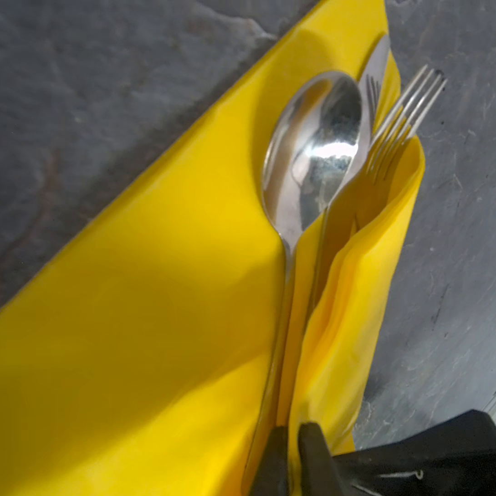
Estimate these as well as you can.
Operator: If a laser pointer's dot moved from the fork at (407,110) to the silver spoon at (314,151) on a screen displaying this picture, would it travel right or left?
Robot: left
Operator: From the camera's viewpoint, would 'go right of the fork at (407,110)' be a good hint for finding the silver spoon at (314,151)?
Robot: no
